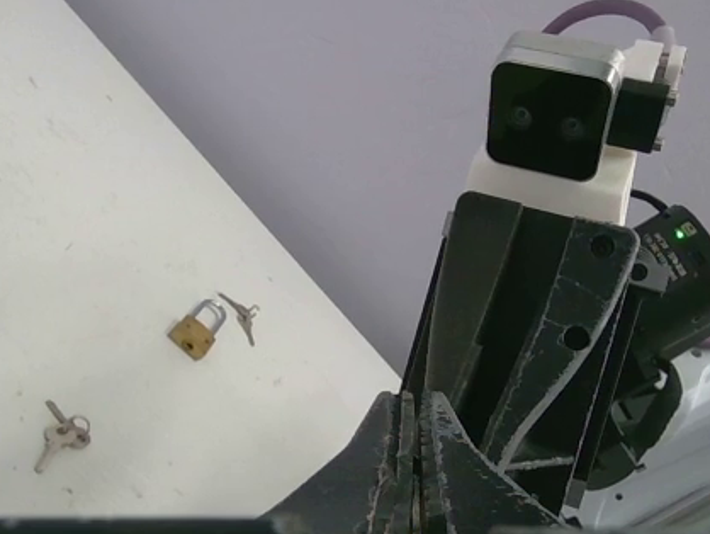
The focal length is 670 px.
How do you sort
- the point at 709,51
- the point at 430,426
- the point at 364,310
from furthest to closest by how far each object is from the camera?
the point at 364,310
the point at 709,51
the point at 430,426

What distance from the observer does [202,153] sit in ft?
2.64

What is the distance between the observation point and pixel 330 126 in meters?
0.77

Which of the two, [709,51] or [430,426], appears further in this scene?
[709,51]

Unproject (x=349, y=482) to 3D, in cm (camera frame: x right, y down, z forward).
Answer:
(-0.1, 3.0, 9.0)

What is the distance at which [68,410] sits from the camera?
1.312 feet

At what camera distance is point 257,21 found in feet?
2.49

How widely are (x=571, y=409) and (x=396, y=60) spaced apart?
0.59 m

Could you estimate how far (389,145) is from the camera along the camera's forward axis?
0.75 metres

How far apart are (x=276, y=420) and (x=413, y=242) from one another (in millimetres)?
307

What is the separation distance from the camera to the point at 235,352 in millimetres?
563

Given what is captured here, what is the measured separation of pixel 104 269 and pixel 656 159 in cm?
54.4

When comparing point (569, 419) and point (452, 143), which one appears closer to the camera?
point (569, 419)

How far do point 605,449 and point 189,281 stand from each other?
0.38 metres

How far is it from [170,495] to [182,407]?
0.07 m

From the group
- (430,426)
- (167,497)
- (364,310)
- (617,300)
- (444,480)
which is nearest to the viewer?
(444,480)

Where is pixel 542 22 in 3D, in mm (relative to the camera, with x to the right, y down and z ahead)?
(192, -249, 687)

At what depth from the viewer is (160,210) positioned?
0.62m

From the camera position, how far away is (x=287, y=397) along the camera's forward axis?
0.58 m

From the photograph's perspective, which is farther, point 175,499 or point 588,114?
point 175,499

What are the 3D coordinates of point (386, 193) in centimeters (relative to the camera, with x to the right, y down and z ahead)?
(3.7, -8.3, 76.7)

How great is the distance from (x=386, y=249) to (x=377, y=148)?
0.11 meters

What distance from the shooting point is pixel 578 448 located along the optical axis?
0.680 feet
